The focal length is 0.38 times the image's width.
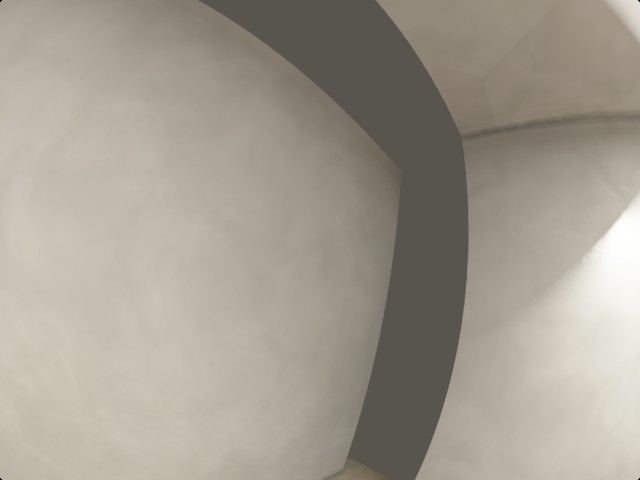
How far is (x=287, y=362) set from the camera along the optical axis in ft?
3.373

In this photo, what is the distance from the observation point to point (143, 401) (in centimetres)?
55.7

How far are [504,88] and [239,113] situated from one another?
140.1 centimetres

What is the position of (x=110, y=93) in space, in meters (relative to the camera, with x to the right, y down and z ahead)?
(-0.757, -0.529, 0.513)

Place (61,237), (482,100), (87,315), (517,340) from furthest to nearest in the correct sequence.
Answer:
(482,100)
(517,340)
(87,315)
(61,237)

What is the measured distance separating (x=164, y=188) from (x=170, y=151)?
0.463ft

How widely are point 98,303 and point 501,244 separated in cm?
172.7

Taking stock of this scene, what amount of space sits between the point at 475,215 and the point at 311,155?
97.1 cm

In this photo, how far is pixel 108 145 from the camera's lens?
54.2 cm

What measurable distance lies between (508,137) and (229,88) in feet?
5.271

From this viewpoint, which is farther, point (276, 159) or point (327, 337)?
point (327, 337)

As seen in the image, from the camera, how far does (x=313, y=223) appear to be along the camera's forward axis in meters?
1.192

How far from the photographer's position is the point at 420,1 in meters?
0.606

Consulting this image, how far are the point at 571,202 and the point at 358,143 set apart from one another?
1.376 m

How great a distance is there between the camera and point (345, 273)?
1.347m

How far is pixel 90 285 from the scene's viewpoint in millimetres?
501

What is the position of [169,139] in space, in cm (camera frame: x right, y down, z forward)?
(-55.0, -36.7, 70.5)

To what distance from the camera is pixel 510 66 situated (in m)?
0.717

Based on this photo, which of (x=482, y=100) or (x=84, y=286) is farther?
(x=482, y=100)

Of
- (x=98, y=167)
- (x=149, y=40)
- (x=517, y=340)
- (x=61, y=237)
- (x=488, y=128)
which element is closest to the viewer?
(x=61, y=237)

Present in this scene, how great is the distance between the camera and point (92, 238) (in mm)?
516

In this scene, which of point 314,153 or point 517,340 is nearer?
point 517,340

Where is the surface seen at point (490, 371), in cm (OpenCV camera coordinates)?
(81.4, 62.8, 82.3)
